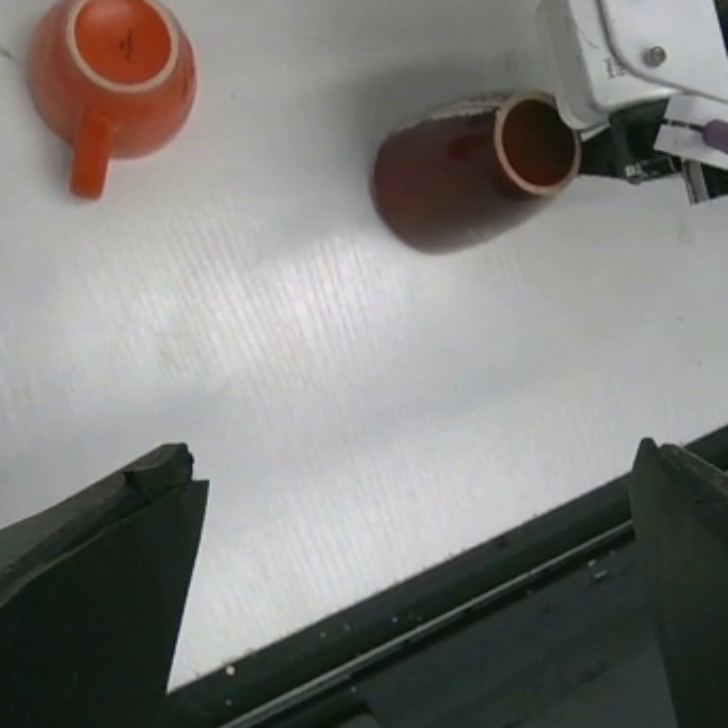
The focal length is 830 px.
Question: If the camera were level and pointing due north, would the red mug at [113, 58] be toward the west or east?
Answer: west

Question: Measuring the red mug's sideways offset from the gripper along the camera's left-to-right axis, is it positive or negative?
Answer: negative

